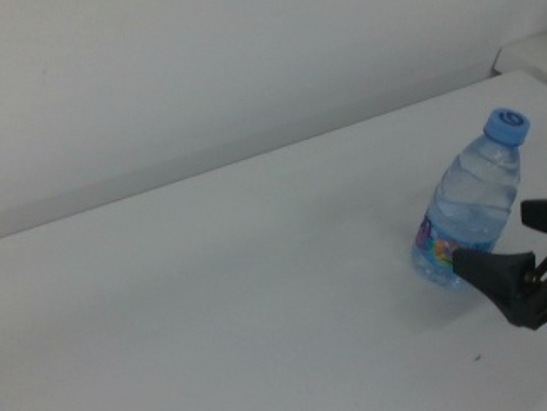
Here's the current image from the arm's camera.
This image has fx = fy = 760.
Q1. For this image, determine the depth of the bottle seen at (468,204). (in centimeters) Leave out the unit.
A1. 61.8

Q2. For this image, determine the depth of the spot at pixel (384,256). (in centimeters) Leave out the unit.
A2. 68.7

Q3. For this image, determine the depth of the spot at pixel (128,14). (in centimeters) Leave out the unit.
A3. 66.0

